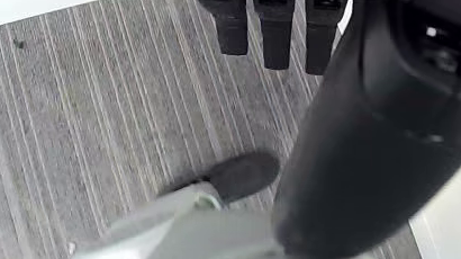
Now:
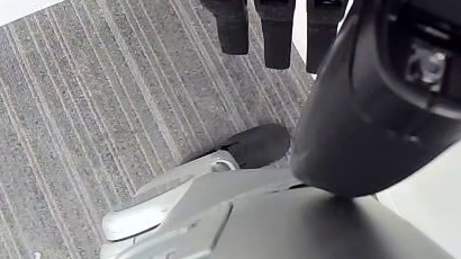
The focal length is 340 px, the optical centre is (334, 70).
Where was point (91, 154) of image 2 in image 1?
[138, 153]
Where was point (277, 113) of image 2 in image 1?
hidden
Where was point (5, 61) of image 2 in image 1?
[64, 44]
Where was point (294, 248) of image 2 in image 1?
out of view
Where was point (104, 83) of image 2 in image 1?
[159, 82]
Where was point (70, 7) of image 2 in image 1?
out of view
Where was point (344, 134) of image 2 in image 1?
on the gripper
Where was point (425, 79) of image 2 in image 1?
moved
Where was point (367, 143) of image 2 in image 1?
on the gripper
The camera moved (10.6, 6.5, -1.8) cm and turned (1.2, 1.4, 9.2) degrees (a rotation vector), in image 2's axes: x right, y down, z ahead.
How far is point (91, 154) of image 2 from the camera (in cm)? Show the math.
In image 1: (138, 153)
Lens distortion: small
With the camera's turn undone = (138, 153) rotated by (-1.2, -1.4, -9.2) degrees = (142, 193)
Parallax in x = 142 − 91 = 51 px
Pixels from centre = 142 − 334 = -192 px
Depth = (focal length × move right − pixels from centre × move ahead) / parallax = (340 × 10.6 − (-192) × (-1.8)) / 51 = (3604 − 345.6) / 51 = 3258.4 / 51 = 63.9 cm
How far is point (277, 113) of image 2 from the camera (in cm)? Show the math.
In image 1: hidden, so can't triangulate
Depth ≈ 68.6 cm
